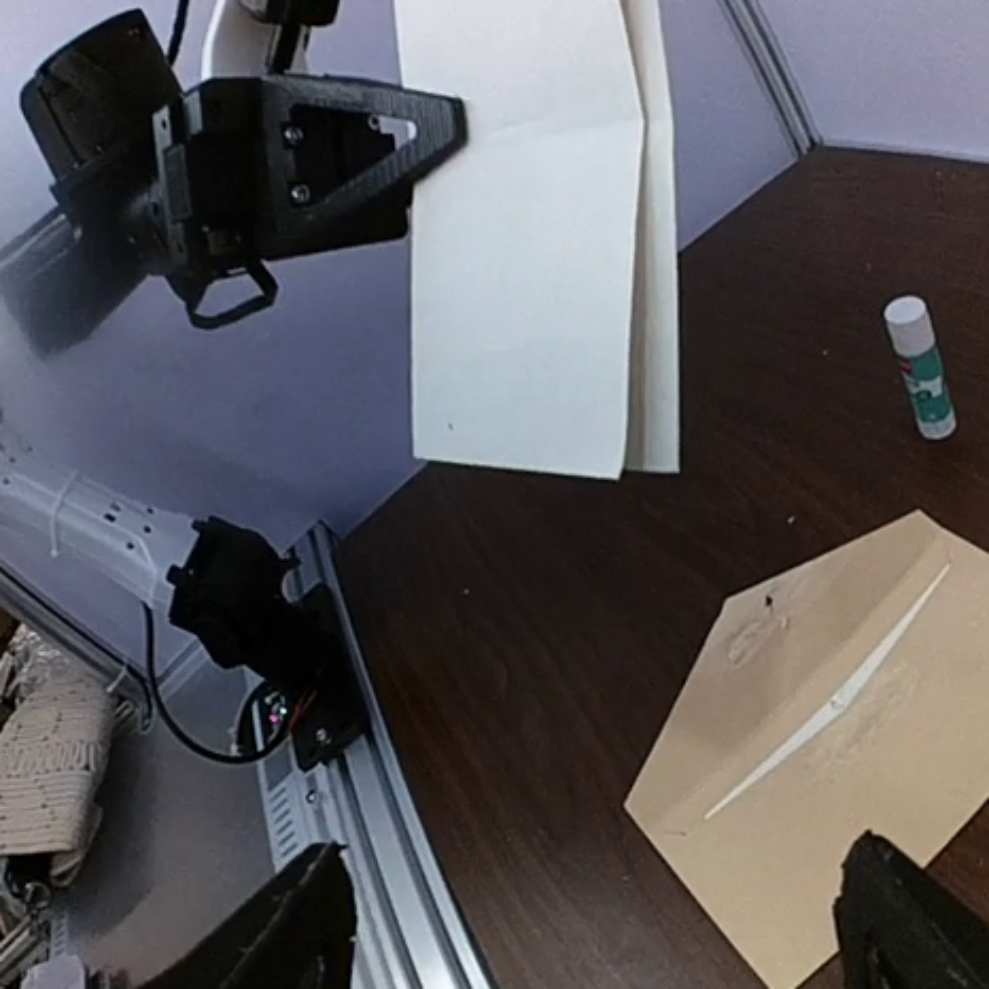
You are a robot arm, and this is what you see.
Query: If a curtain were drawn across the photo starting from the left edge, would the envelope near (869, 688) be hidden before the centre is?
Result: no
Query: Which way, right or left, should a helper shove the envelope, as seen by the camera, so the gap between it and the gripper shrinks?
Result: left
